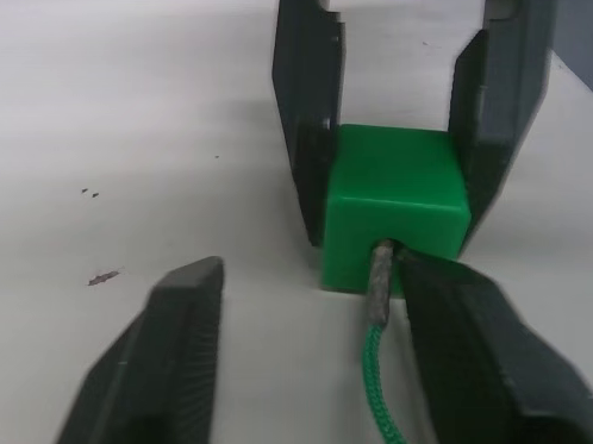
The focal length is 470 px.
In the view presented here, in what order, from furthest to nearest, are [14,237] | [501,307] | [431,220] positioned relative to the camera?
[14,237] → [431,220] → [501,307]

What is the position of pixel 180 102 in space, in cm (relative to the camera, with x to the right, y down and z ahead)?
(-4.3, -4.4, 17.4)

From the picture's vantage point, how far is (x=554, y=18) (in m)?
0.098

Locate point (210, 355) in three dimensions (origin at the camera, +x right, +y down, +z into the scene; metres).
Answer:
(-0.015, 0.024, 0.083)

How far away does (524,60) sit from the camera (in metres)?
0.098

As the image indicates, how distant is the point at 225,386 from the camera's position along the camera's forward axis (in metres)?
0.096

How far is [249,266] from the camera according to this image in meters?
0.119

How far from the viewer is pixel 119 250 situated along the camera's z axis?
0.124 m

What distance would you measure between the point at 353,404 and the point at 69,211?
96mm

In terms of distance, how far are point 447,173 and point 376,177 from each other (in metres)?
0.015

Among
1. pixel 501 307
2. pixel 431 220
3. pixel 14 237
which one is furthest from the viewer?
pixel 14 237

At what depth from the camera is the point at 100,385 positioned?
0.210 ft

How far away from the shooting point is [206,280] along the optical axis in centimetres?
8.4

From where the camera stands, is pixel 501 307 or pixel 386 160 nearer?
pixel 501 307

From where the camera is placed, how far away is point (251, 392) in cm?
9.6

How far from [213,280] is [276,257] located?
3.5cm

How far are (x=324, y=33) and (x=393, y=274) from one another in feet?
0.177

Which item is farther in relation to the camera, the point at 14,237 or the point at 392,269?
the point at 14,237

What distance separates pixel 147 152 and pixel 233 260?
5.6 centimetres

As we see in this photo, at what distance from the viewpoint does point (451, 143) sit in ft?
0.360

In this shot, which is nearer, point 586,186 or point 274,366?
point 274,366

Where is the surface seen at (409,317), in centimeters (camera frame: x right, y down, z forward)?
(2.1, 1.8, 9.0)

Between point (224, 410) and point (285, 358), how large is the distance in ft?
0.055
